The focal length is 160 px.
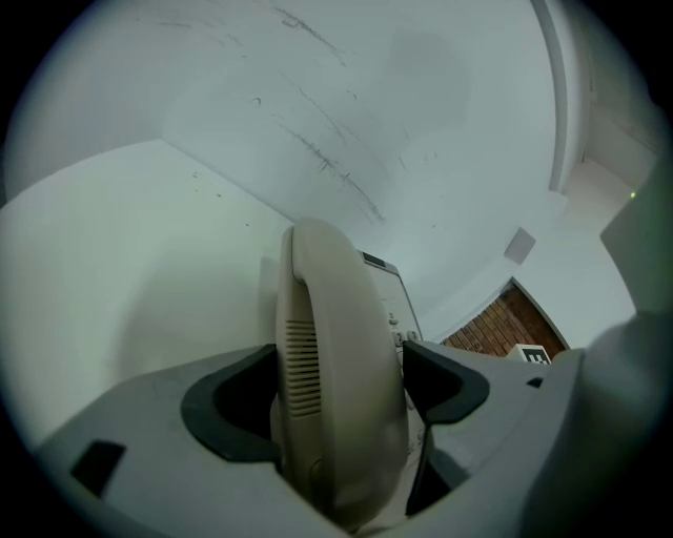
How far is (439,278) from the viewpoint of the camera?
27.78 inches

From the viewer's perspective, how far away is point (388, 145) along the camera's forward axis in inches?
10.61

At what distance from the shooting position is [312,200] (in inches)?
12.21

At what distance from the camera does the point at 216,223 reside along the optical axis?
160mm

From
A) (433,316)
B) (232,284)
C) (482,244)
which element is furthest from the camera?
(433,316)

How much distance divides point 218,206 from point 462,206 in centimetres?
64.4

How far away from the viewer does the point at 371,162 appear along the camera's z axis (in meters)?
0.29

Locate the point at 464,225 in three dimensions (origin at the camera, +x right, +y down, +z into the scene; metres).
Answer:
(0.477, -0.163, 0.499)

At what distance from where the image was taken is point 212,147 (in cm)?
18.8

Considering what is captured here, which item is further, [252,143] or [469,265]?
[469,265]

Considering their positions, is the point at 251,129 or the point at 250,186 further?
the point at 250,186

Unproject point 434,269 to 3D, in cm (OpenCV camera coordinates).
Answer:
(42.3, 0.5, 63.3)

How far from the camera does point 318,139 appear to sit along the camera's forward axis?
0.23 meters

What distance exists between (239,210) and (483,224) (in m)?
0.84

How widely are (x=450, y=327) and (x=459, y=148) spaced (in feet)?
3.92

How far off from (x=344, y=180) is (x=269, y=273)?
24.0 cm

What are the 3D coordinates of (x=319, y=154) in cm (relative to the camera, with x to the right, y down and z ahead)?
(-3.5, -20.9, 25.5)

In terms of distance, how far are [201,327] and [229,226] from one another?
13.4 cm

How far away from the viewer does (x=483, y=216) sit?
1.634 feet

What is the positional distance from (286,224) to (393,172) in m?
0.26

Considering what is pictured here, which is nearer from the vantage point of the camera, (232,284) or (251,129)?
(232,284)

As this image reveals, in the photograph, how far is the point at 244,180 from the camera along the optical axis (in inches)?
9.58

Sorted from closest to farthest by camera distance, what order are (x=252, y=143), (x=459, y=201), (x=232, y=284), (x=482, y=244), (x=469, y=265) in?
(x=232, y=284)
(x=252, y=143)
(x=459, y=201)
(x=482, y=244)
(x=469, y=265)
